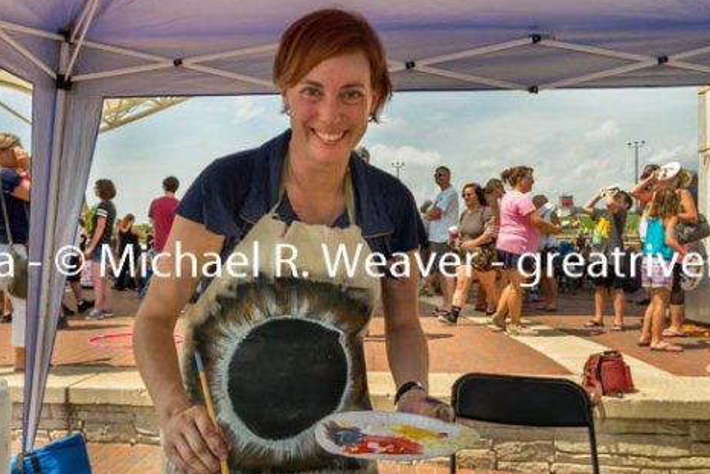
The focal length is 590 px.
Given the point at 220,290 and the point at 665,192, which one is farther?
the point at 665,192

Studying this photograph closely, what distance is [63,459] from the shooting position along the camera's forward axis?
7.06 feet

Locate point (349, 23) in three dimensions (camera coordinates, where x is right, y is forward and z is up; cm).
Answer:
(-2, 164, 58)

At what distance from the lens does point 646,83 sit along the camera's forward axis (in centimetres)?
316

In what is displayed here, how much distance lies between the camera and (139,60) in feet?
9.80

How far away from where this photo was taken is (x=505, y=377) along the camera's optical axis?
8.36 feet

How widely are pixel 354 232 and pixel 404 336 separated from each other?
40 cm

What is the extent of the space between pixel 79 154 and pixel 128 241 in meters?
11.0

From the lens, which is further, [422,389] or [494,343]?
[494,343]

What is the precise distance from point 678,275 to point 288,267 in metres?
5.80

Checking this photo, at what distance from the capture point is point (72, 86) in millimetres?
2970

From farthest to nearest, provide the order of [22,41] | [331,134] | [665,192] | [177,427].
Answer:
[665,192] → [22,41] → [331,134] → [177,427]

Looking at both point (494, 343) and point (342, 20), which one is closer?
point (342, 20)

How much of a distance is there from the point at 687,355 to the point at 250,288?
217 inches

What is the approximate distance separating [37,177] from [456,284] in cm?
642

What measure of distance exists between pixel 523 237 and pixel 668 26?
382 centimetres

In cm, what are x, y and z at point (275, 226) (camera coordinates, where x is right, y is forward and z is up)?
(-24, 168, 3)

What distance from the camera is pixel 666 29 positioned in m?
2.95

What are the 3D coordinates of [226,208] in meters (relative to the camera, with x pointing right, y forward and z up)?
(-0.37, 1.66, 0.08)

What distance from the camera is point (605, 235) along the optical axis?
9026 millimetres

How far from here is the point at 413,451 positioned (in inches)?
47.5

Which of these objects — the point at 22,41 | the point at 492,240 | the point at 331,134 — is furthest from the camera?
the point at 492,240

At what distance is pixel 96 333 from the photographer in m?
6.80
